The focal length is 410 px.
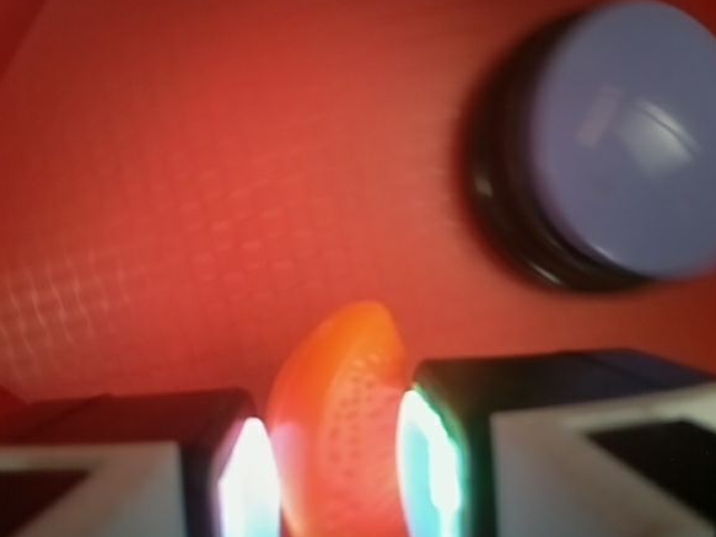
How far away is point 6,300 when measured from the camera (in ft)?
0.41

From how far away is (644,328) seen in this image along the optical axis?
0.441 feet

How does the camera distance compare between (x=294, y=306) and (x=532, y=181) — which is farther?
(x=294, y=306)

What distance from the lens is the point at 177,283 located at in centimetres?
12.7

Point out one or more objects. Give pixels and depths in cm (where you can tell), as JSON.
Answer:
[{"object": "lavender-blue button", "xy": [634, 133], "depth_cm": 9.5}, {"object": "orange toy", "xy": [338, 415]}]

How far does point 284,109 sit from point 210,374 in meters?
0.09

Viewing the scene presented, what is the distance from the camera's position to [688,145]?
9.5 centimetres

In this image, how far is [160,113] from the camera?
122mm

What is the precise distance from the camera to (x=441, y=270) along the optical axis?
0.426 ft

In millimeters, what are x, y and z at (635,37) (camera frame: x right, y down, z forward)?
(67, -56, 93)

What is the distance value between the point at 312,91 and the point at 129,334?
0.321 ft

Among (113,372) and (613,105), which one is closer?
(613,105)

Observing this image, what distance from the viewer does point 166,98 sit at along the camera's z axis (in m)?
0.12

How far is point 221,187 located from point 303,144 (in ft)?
0.10

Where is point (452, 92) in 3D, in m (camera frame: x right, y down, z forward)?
(0.029, -0.054, 0.125)

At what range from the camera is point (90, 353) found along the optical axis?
127 millimetres

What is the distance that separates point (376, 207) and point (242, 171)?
0.04 m
